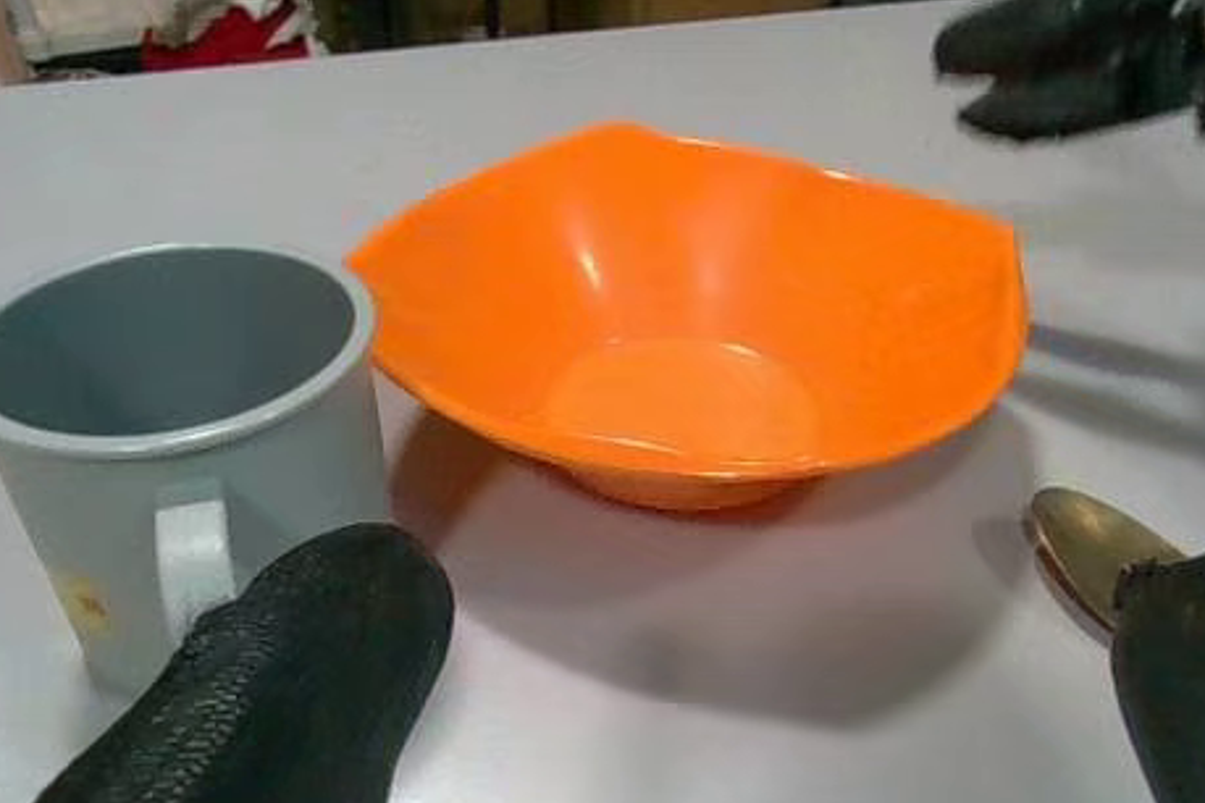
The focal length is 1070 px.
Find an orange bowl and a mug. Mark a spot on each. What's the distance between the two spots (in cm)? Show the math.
Orange bowl: pixel (697, 324), depth ≈ 37.4 cm
Mug: pixel (166, 400), depth ≈ 25.6 cm
Gap across the image ≈ 13.4 cm
Depth gap = 37.4 − 25.6 = 11.8 cm
Distance = √(gap across the image² + depth gap²) = √(13.4² + 11.8²) = 17.9 cm
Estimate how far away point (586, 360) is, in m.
0.364
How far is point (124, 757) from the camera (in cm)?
6.1
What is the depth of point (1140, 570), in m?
0.097
